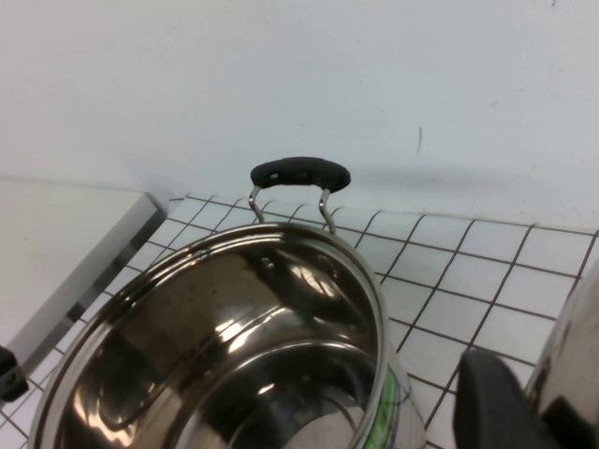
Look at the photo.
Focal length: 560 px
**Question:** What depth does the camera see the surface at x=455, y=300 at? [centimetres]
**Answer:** 43.3 cm

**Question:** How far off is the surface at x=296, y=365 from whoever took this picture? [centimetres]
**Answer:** 41.8 cm

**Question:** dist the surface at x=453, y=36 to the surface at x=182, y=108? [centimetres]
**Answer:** 30.3 cm

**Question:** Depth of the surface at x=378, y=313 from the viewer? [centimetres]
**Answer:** 29.3 cm

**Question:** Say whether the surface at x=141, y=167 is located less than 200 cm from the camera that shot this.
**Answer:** Yes

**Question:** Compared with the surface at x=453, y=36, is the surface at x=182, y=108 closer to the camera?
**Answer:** No

